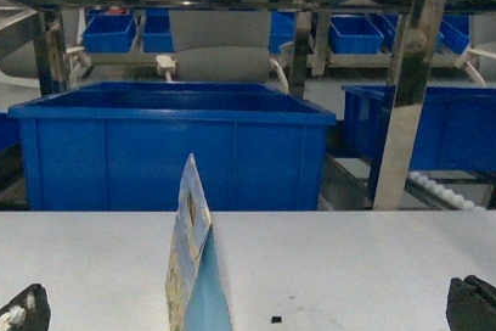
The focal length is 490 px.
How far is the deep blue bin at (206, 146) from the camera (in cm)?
70.8
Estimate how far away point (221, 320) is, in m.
0.40
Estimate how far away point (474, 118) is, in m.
1.05
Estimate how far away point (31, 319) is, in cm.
8.8
